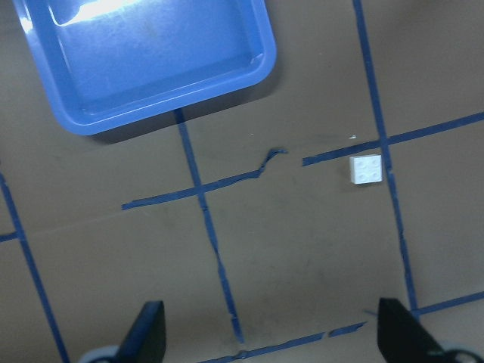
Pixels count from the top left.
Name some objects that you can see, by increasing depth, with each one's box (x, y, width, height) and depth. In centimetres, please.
- blue plastic tray: [14, 0, 262, 135], 42.3 cm
- white cube: [349, 154, 34, 31], 43.0 cm

